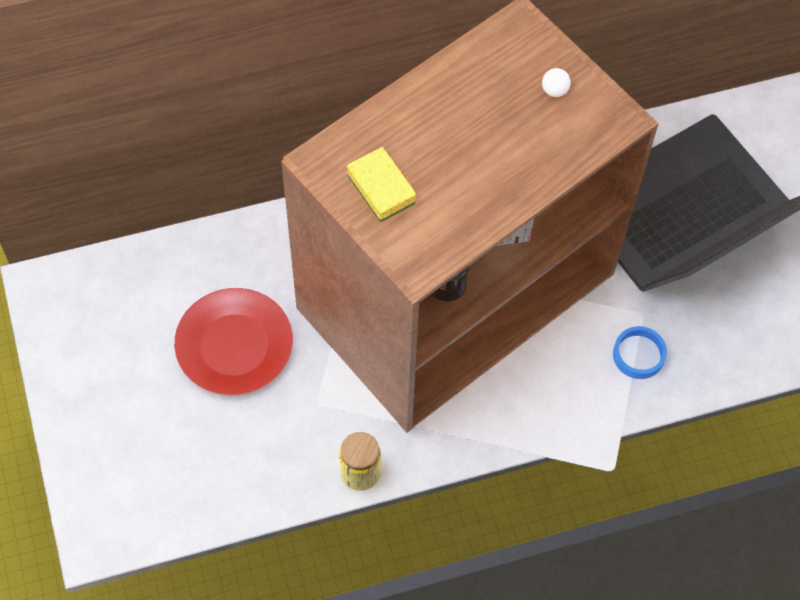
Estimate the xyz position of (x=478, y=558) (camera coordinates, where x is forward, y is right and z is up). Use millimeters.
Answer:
(2124, 106, -350)

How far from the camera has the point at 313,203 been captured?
2.34 m

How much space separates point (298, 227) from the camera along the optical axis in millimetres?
2475

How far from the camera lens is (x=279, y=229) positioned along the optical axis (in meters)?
2.86

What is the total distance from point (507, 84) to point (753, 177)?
0.71m

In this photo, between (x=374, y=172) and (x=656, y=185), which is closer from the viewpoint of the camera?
(x=374, y=172)

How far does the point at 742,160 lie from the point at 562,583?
1.00 metres

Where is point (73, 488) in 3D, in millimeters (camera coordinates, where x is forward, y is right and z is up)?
(2629, -548, -316)

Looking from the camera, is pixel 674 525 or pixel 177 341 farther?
pixel 177 341

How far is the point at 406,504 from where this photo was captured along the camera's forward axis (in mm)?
3587

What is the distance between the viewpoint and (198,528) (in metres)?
2.60

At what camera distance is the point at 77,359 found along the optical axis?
2.73 metres

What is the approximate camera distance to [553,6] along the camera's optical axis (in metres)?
2.85

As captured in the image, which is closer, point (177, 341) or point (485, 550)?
point (177, 341)

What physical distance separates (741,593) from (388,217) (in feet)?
3.23

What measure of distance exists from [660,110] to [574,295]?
443 millimetres

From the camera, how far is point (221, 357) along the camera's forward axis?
2737 mm

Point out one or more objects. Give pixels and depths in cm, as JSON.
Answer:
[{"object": "sponge", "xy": [381, 184], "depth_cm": 229.0}, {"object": "plate", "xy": [233, 341], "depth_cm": 275.1}]
